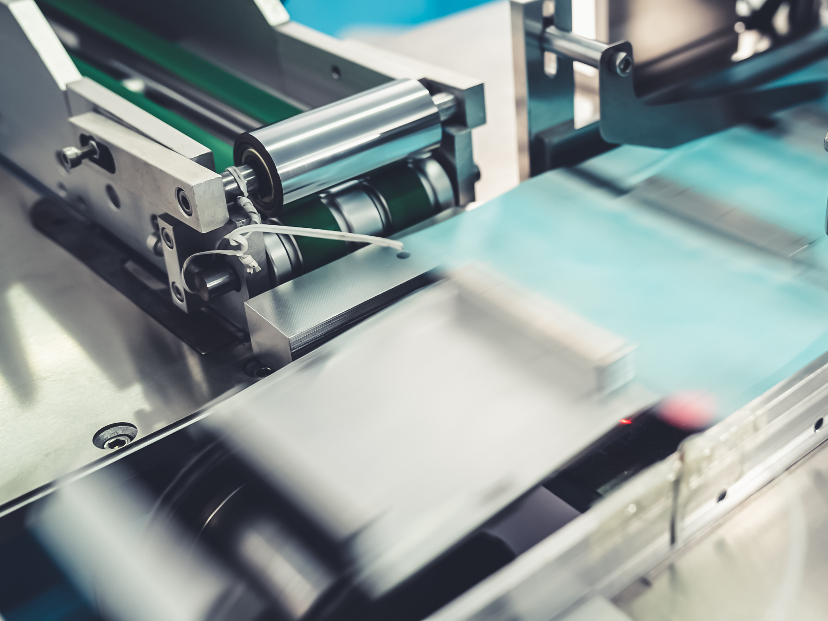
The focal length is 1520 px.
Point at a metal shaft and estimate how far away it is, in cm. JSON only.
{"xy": [339, 143], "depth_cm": 56.3}
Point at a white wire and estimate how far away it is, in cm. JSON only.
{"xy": [281, 229], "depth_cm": 54.3}
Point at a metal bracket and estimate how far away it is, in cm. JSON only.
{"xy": [615, 87], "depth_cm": 62.5}
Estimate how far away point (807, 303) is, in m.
0.545
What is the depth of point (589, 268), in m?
0.571
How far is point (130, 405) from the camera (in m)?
0.544
